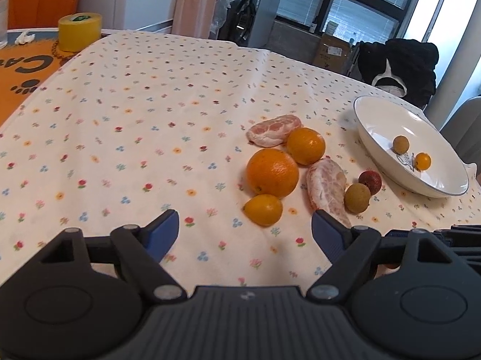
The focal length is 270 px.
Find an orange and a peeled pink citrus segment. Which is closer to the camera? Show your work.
Orange: at (272, 172), depth ≈ 20.6 cm
Peeled pink citrus segment: at (270, 133), depth ≈ 27.0 cm
Depths: 20.6 < 27.0
Closer: orange
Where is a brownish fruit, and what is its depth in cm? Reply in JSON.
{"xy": [358, 195], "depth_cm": 22.9}
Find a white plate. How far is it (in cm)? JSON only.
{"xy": [382, 120], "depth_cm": 37.5}
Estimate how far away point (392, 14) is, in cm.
214.3
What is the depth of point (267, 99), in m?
0.36
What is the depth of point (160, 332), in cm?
4.4
